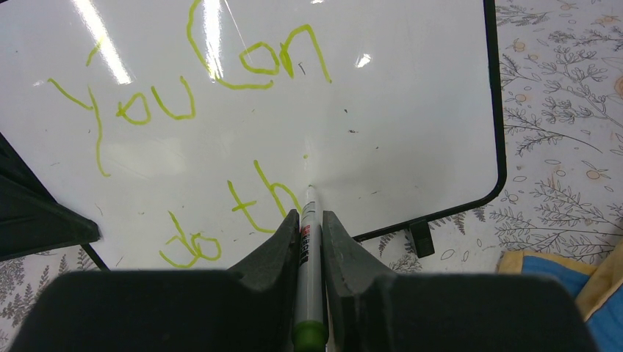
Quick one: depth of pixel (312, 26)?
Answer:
approximately 17.0 cm
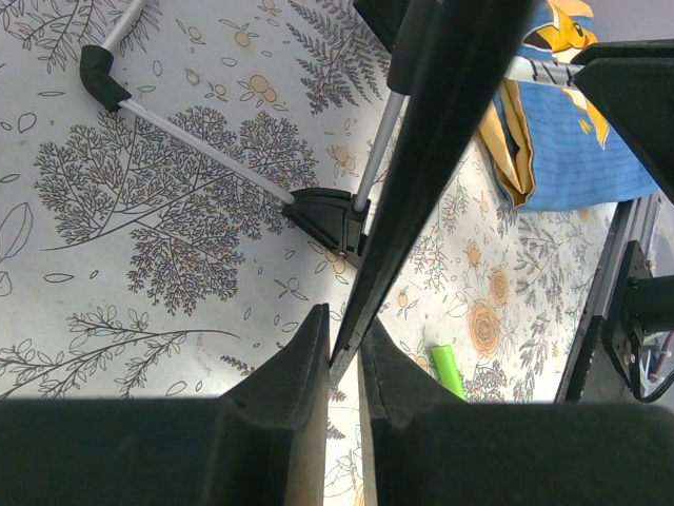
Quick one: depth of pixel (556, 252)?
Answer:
approximately 42.9 cm
